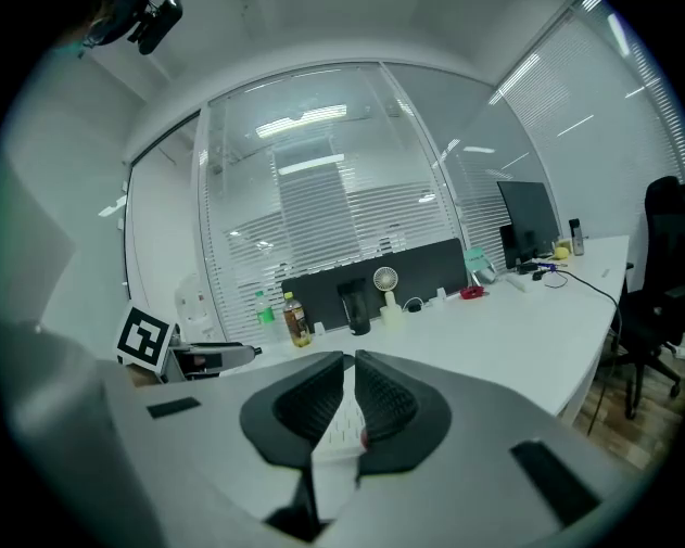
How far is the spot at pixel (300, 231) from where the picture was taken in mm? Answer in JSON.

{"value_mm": 700}

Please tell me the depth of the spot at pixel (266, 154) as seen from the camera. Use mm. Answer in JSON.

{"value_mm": 691}

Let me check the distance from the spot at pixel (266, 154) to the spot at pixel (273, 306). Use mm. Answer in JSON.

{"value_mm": 762}

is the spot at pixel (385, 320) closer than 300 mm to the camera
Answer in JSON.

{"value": false}

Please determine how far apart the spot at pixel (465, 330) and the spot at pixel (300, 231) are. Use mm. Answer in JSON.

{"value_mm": 706}

